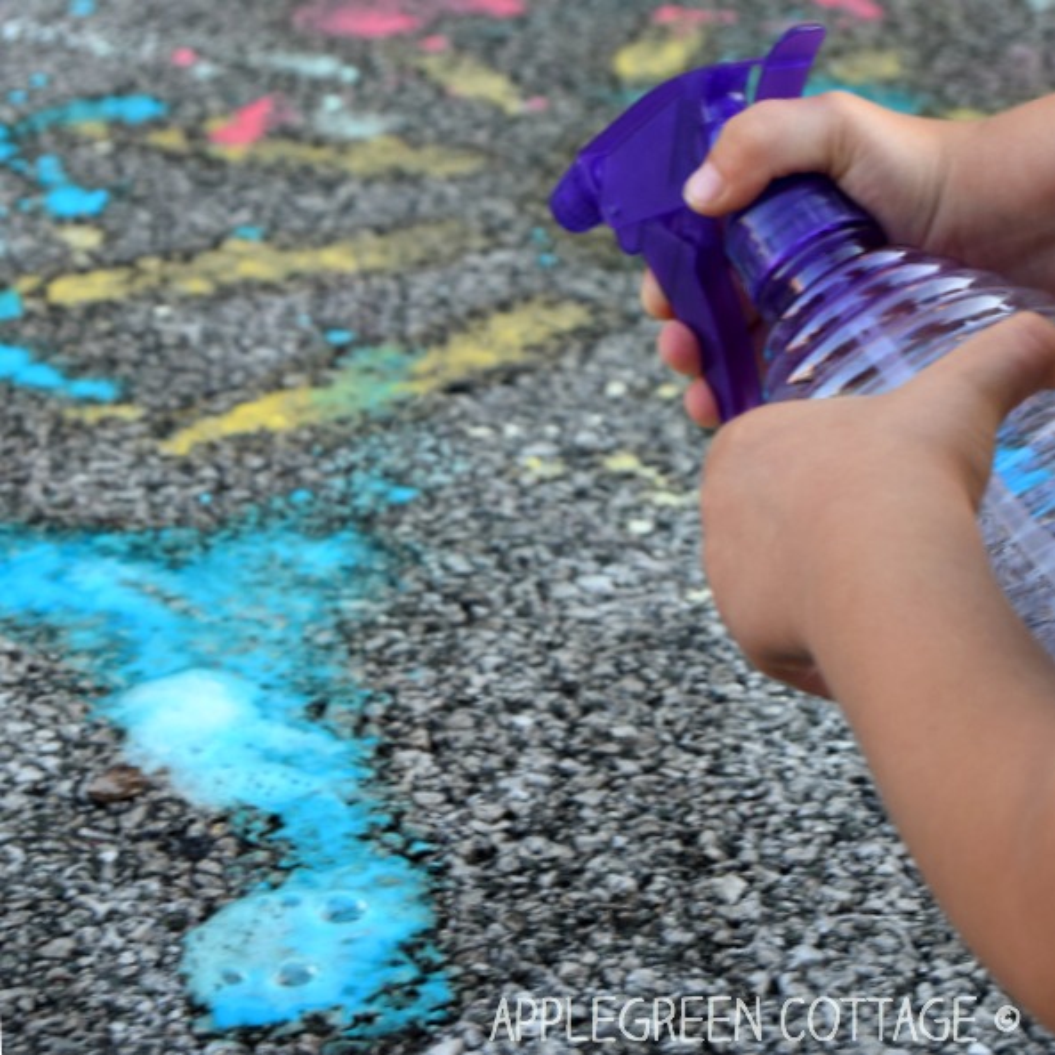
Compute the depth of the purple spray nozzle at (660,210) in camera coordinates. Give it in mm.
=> About 741 mm
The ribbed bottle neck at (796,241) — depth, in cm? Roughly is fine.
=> About 70 cm
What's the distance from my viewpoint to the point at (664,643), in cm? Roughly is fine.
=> About 81 cm
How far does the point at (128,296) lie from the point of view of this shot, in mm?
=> About 946 mm
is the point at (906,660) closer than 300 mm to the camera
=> No
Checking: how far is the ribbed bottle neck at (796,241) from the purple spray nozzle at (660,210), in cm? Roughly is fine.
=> About 5 cm
